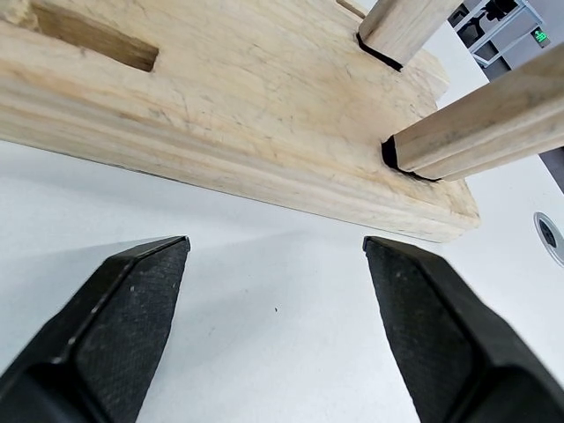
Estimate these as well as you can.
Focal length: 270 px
Question: Tell me the distance between the camera and the spot at (252, 384). Use inches. A rough figure will do.
Answer: 4 inches

Question: How far is the spot at (245, 328) from where the picture was taken? Use inches. A rough figure will do.
Answer: 4 inches

Question: From this vantage point, how far off is the spot at (138, 35)? Use inches. A rough figure will do.
Answer: 4 inches

Question: Has the spot at (386, 312) got more than 2 inches of space between it and the camera?
Answer: yes

Question: Camera distance of the spot at (300, 350)? Use inches. A rough figure will do.
Answer: 4 inches

Question: Report the depth value at the spot at (198, 385). Use inches. A rough figure will do.
Answer: 3 inches

